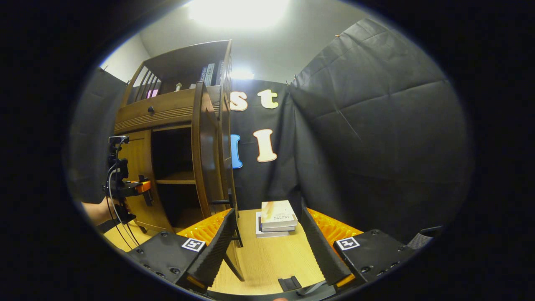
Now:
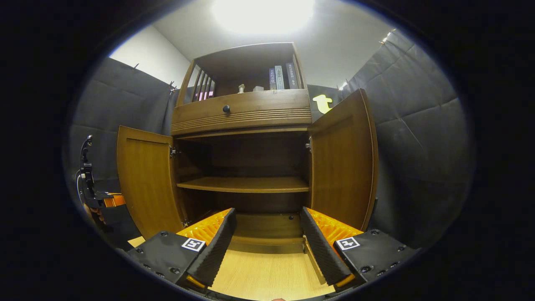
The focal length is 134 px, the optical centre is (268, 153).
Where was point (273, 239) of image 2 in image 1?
hidden
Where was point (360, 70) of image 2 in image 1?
[309, 64]
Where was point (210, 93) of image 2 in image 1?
[155, 91]
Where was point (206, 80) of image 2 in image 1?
[152, 79]
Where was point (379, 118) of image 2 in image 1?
[318, 111]
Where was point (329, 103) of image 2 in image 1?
[274, 98]
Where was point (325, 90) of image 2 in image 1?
[273, 85]
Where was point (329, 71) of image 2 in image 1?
[280, 66]
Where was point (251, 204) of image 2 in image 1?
[189, 198]
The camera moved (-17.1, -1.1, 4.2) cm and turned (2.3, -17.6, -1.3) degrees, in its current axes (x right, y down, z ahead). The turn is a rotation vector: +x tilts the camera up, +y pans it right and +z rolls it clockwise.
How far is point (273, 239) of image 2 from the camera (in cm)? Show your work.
Match in image 1: hidden, so can't triangulate
Estimated depth ≈ 47.7 cm
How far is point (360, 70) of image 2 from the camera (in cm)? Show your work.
Match in image 1: (309, 64)
Lens distortion: too large to triangulate
Estimated depth ≈ 71.8 cm
